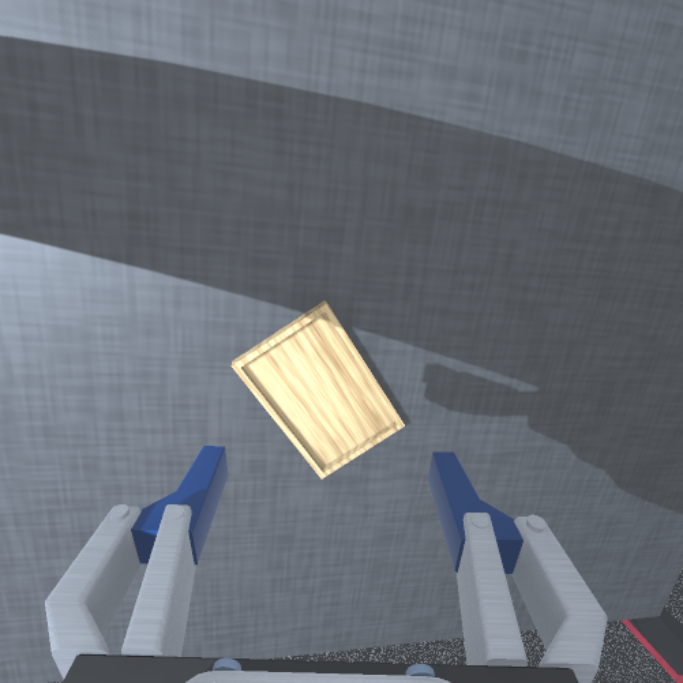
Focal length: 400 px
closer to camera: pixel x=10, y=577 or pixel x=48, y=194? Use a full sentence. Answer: Of pixel x=10, y=577 and pixel x=48, y=194, the camera is closer to pixel x=48, y=194.
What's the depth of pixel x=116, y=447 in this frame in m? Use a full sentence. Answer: Measured from the camera, pixel x=116, y=447 is 0.292 m away.
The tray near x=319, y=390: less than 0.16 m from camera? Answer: Nope.
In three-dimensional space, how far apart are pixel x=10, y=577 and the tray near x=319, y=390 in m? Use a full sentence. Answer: Going straight from pixel x=10, y=577 to the tray near x=319, y=390 covers 0.291 m.
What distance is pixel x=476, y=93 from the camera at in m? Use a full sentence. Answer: Seen from the camera, pixel x=476, y=93 lies at a depth of 0.269 m.
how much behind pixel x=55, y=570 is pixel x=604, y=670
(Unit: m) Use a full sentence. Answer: Pixel x=604, y=670 sits deeper in the scene than pixel x=55, y=570, by 1.471 m.
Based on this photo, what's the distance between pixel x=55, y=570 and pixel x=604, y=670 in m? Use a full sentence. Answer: distance from pixel x=55, y=570 to pixel x=604, y=670 is roughly 2.412 m
